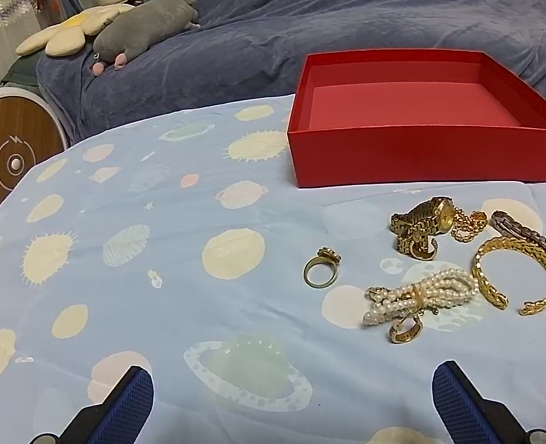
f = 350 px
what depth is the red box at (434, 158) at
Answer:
23.7 cm
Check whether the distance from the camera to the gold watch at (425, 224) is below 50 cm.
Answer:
yes
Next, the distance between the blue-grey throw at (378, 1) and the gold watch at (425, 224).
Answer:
107.8 cm
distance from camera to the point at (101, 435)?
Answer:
7.1 cm
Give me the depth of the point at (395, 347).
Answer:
15.7 cm
